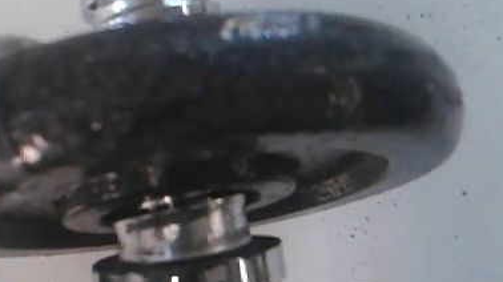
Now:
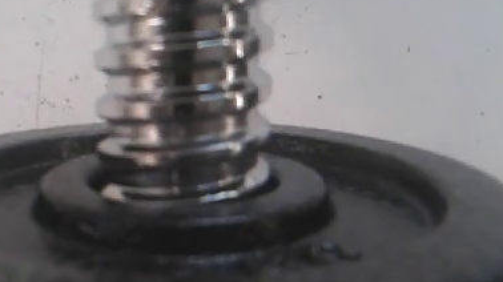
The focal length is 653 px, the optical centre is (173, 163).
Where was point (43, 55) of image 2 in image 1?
hidden
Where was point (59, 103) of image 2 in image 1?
hidden
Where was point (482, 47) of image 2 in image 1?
out of view
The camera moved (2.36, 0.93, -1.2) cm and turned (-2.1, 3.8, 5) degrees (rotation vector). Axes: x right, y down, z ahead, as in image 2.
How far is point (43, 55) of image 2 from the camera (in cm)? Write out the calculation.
In image 1: hidden, so can't triangulate
Depth by eye: about 15.8 cm
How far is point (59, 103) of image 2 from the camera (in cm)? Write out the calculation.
In image 1: hidden, so can't triangulate
Depth by eye: about 15.9 cm
